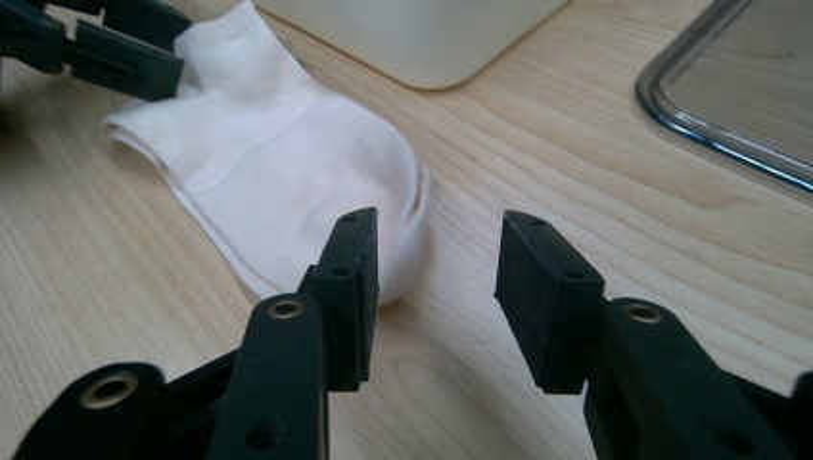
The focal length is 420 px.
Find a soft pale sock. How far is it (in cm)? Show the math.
Position in the image: (275, 156)
Endpoints: (214, 242), (354, 102)
Size in pixels = √((354 − 214)² + (242 − 102)²) = 198 px
True size ≈ 7.9 cm
Depth = focal length × true size / size in pixels = 420 × 7.9 / 198 = 16.8 cm
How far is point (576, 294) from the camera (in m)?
0.07
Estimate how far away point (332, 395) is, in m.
0.13
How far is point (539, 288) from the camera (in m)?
0.08
